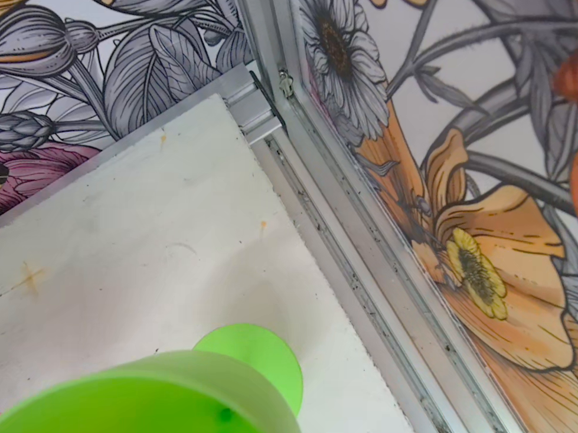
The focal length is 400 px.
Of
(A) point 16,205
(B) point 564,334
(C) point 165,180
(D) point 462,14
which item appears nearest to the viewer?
(D) point 462,14

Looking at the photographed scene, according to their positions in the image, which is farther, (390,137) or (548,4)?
(390,137)

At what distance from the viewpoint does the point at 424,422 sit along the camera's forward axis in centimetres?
26.0

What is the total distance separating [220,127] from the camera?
0.343 m

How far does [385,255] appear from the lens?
323 millimetres

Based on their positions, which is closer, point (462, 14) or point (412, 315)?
point (462, 14)

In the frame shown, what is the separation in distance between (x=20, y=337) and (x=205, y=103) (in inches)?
8.91

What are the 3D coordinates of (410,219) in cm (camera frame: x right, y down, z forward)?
(9.6, 0.3, 30.9)

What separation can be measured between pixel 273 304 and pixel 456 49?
192 mm

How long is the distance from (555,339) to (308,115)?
260mm

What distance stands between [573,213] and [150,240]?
28.0 cm

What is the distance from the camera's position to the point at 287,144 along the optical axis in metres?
0.354

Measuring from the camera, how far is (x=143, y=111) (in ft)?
1.226

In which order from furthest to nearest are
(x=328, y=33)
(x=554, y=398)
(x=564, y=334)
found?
(x=328, y=33), (x=554, y=398), (x=564, y=334)

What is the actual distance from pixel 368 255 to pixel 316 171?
0.269ft

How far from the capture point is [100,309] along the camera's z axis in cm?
31.1

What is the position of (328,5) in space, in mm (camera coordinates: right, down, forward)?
(26, -121, 268)

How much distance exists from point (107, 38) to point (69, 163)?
117mm

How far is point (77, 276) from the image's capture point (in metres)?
0.322

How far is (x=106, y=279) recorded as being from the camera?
0.317m

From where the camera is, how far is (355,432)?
254 millimetres

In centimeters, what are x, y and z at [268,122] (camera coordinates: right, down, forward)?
(-1.6, -7.3, 36.0)

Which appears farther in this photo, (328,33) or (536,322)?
(328,33)
